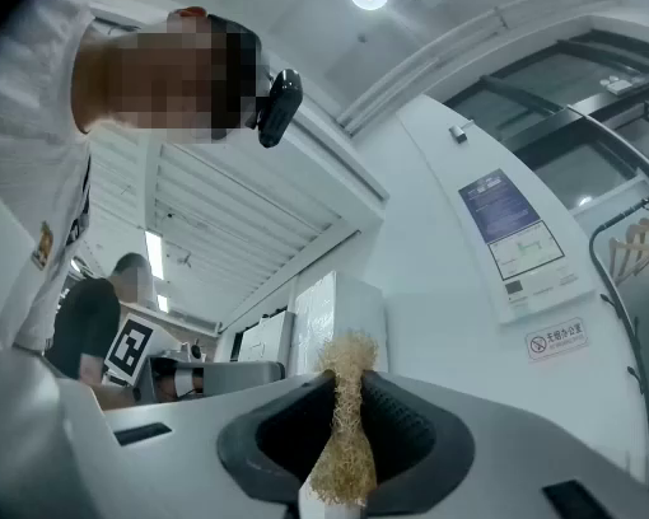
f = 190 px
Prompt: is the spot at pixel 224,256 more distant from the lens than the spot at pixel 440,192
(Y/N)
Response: Y

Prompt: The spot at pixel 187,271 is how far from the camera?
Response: 305 cm

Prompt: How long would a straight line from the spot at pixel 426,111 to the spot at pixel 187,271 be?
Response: 427 cm

